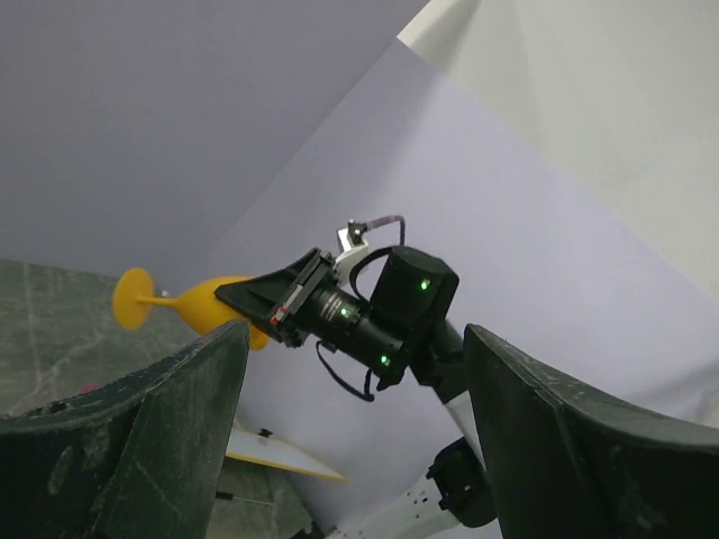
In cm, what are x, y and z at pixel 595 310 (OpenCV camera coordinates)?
(45.3, 7.3, 83.3)

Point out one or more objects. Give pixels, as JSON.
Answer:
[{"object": "orange wine glass", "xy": [191, 309]}]

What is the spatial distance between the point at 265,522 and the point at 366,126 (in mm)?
867

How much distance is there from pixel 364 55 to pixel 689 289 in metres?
0.827

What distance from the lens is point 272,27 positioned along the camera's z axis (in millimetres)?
821

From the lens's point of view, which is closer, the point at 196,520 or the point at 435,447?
the point at 196,520

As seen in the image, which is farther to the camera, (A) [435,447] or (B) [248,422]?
(B) [248,422]

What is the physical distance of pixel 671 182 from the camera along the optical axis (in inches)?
32.99

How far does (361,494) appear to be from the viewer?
3.009 ft

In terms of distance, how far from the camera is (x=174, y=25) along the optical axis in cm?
70.7

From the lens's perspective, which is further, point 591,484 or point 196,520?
point 196,520

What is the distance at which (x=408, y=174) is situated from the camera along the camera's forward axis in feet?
3.260

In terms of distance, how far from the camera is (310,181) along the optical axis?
42.66 inches

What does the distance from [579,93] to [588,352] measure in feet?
1.759

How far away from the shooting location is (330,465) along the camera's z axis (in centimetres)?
95.1

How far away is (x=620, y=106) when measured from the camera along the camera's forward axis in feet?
2.910

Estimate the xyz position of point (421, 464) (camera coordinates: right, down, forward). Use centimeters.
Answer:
(12.7, 38.4, 87.5)

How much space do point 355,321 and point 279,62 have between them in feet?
2.213
